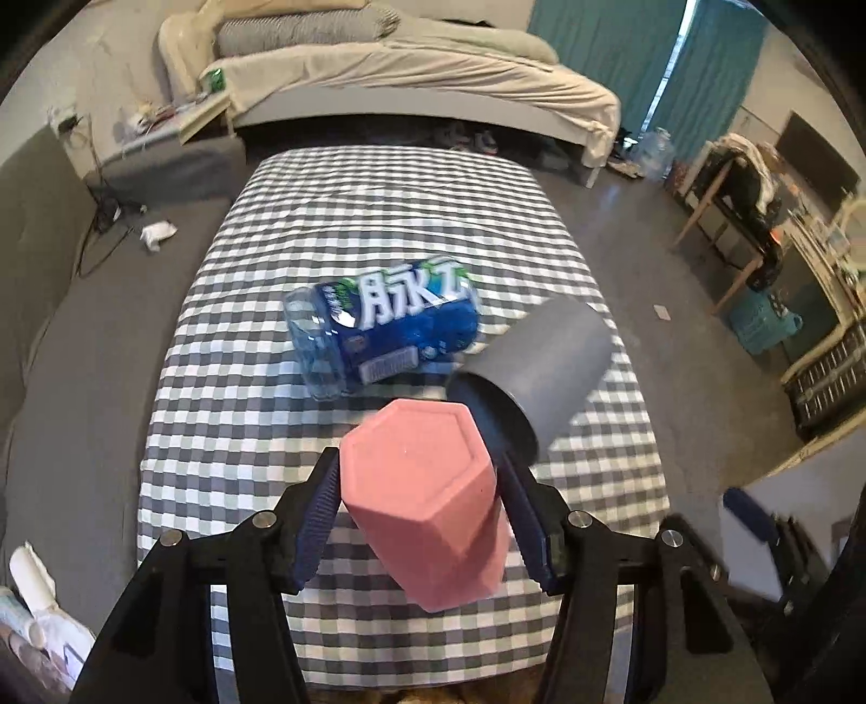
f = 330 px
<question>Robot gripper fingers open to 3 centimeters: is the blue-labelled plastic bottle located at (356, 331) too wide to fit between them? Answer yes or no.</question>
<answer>yes</answer>
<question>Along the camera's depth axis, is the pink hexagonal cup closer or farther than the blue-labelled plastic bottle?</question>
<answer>closer</answer>
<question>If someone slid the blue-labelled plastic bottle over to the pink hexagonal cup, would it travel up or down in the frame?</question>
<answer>down</answer>
